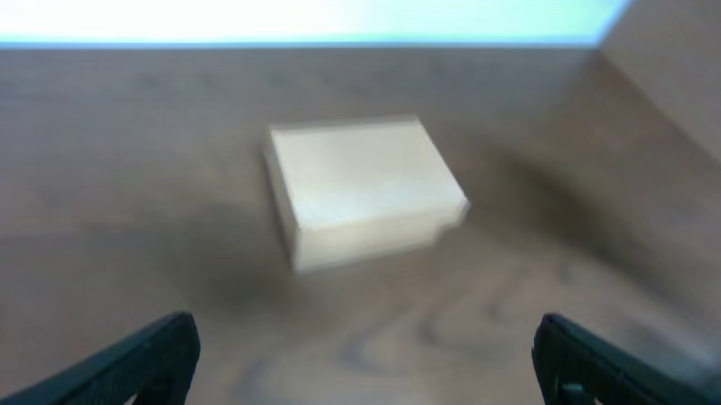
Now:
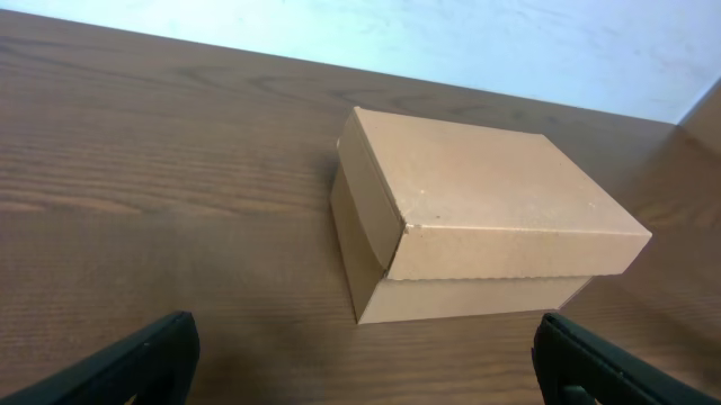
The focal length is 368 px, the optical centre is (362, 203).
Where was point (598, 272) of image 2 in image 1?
[440, 226]
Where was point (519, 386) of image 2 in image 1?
[395, 296]
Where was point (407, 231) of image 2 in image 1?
[303, 233]
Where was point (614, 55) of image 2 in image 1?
out of view
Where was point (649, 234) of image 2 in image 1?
[464, 199]
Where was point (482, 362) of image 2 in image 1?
[373, 285]
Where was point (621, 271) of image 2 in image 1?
[455, 220]
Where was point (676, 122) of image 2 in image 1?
[593, 44]
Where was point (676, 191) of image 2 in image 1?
[561, 125]
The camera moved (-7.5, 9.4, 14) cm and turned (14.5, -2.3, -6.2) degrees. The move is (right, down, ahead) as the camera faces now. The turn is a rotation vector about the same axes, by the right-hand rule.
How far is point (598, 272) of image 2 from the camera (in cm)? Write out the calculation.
Match in image 1: (440, 226)
Lens distortion: small
Corrected for the turn = (440, 226) rotated by (-14.5, 2.3, 6.2) degrees = (452, 334)
Shift in x = 452 - 598 = -146 px
Pixels from centre = 452 - 362 = 90 px
Depth = (focal length * move right - pixels from centre * move ahead) / shift = (368 * (-7.5) - 90 * 14) / (-146) = (-2760 - 1260) / (-146) = -4020 / (-146) = 27.5 cm
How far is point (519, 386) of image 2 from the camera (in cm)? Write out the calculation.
Match in image 1: (395, 296)
Lens distortion: small
Corrected for the turn = (395, 296) rotated by (-14.5, 2.3, 6.2) degrees = (398, 409)
Shift in x = 398 - 519 = -121 px
Pixels from centre = 398 - 362 = 36 px
Depth = (focal length * move right - pixels from centre * move ahead) / shift = (368 * (-7.5) - 36 * 14) / (-121) = (-2760 - 504) / (-121) = -3264 / (-121) = 27.0 cm
